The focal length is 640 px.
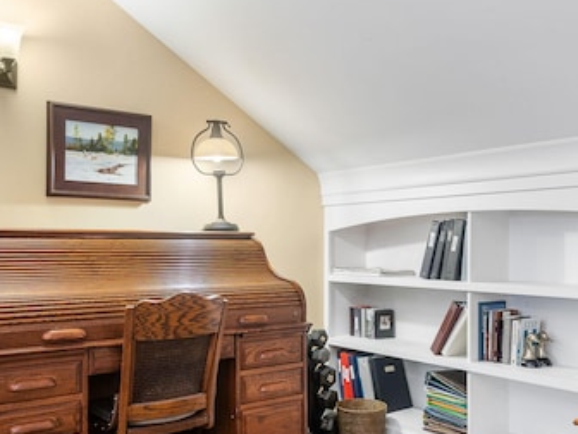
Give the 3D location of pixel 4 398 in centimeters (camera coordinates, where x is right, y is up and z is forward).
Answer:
(-94, -60, 210)

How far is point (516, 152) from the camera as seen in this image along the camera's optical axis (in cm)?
287

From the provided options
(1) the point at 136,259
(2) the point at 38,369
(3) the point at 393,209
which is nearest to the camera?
(2) the point at 38,369

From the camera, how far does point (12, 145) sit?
2865 mm

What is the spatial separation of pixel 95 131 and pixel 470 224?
1832 mm

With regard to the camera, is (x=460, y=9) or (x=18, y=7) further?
(x=18, y=7)

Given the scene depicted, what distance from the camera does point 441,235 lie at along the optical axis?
323 centimetres

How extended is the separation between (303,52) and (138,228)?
117 centimetres

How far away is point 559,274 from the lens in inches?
117

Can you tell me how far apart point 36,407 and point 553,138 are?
227cm

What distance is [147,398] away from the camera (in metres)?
2.27

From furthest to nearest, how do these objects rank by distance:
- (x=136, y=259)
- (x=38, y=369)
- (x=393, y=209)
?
(x=393, y=209) → (x=136, y=259) → (x=38, y=369)

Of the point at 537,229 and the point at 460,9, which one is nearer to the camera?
the point at 460,9

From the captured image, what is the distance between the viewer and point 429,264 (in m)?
3.27

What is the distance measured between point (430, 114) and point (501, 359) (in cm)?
118

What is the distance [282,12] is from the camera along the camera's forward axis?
2754 millimetres

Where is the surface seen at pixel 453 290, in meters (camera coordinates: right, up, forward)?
(0.81, -0.36, 3.15)

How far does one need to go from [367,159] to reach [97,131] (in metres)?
1.42

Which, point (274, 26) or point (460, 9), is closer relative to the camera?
point (460, 9)

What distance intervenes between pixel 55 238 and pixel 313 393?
156cm

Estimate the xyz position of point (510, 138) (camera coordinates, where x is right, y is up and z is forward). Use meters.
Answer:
(0.97, 0.34, 2.84)

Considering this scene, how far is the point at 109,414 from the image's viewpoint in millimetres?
2318

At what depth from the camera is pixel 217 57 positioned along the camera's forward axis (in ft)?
10.7
